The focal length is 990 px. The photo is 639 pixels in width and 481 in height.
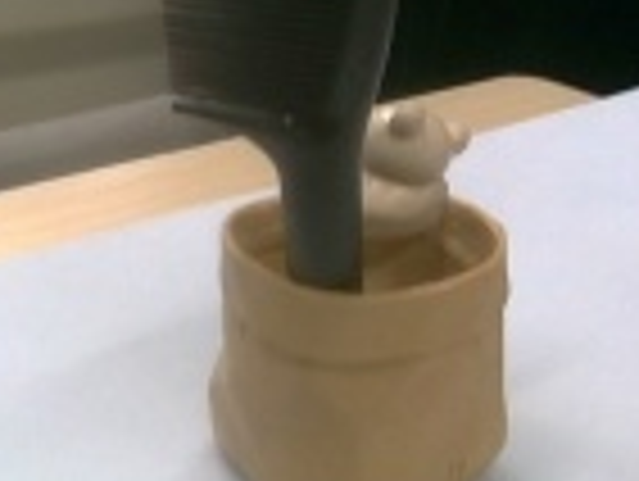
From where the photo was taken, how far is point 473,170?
1.678 ft

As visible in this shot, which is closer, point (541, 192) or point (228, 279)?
point (228, 279)

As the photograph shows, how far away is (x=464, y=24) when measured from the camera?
1.462m

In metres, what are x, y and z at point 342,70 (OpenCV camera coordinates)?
(0.004, -0.034, 0.199)

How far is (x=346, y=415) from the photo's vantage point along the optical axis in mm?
250

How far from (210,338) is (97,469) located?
79 mm

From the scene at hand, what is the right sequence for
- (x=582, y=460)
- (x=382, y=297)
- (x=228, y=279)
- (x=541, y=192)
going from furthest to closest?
1. (x=541, y=192)
2. (x=582, y=460)
3. (x=228, y=279)
4. (x=382, y=297)

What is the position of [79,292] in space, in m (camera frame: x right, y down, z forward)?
(-0.092, 0.020, 0.369)

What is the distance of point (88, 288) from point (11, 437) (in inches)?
3.62

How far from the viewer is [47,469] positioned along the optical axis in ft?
0.926

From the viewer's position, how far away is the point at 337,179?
221 millimetres

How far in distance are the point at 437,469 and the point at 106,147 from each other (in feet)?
5.756

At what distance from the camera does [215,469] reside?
0.291m

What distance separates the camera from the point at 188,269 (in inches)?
15.49

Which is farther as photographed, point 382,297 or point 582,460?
point 582,460

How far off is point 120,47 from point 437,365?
4.935ft

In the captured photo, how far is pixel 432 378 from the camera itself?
0.839 ft

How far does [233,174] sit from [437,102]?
19.8cm

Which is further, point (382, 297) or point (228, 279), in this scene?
point (228, 279)

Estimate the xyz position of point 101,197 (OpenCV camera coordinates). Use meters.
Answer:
(-0.112, -0.022, 0.492)

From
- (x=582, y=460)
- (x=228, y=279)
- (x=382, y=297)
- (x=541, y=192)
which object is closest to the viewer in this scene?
(x=382, y=297)

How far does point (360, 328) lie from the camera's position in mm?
239

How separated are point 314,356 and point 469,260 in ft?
0.211
